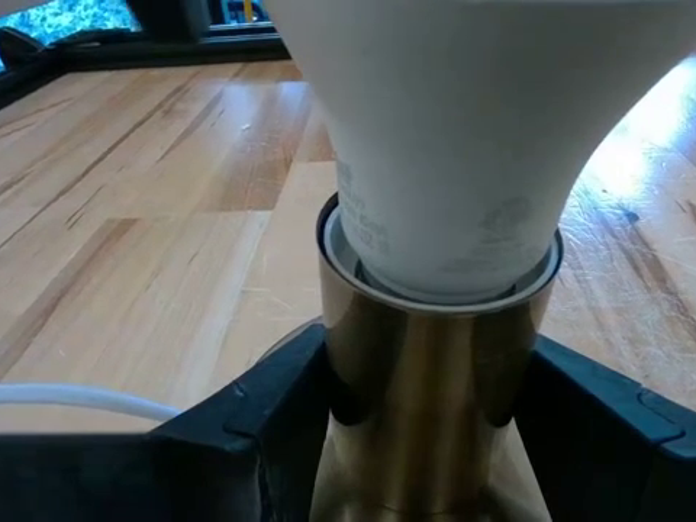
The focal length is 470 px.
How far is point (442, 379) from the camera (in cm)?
7.8
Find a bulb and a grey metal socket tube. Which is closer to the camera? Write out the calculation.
Bulb: at (474, 92), depth ≈ 4.4 cm
Grey metal socket tube: at (427, 360), depth ≈ 7.5 cm
Compare the depths: 4.4 < 7.5
Closer to the camera: bulb
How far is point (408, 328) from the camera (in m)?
0.072
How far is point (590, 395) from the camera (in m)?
0.070
